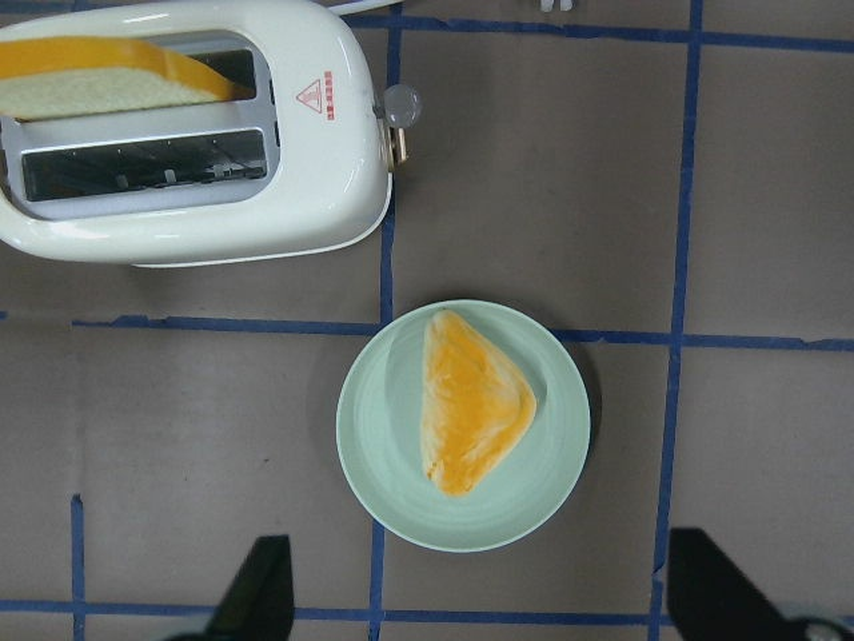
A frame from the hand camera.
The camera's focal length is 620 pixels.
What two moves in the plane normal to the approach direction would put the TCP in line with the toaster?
I'd say 93 mm to the left and 121 mm up.
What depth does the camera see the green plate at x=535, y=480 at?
Looks like 502 mm.
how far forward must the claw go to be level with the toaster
About 183 mm, forward only.
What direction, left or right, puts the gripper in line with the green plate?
Right for the green plate.
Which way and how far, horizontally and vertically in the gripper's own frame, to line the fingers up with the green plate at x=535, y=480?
In gripper coordinates, pointing the fingers straight at the green plate at x=535, y=480 calls for a shift of 73 mm to the right and 103 mm down.
